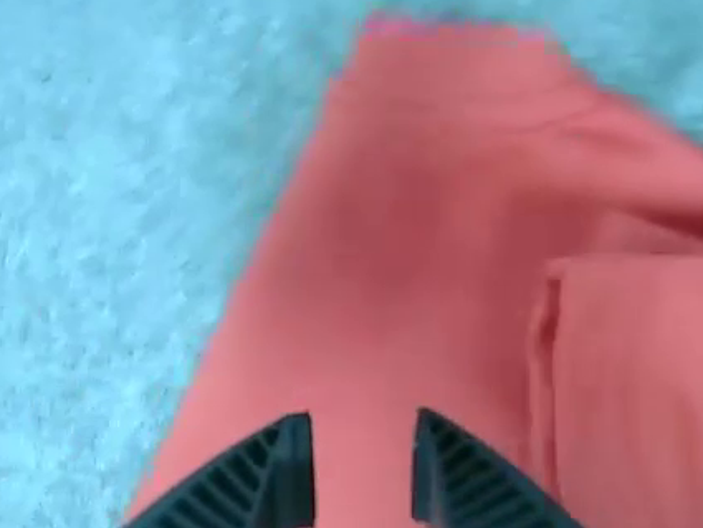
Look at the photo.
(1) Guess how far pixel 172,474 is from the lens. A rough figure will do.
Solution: 23 centimeters.
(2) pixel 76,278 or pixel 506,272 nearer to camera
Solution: Pixel 506,272.
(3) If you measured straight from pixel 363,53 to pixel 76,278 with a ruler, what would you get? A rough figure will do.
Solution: 12 centimeters.
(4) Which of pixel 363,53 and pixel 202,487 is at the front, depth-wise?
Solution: Pixel 202,487.
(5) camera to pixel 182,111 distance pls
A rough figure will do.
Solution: 25 centimeters.
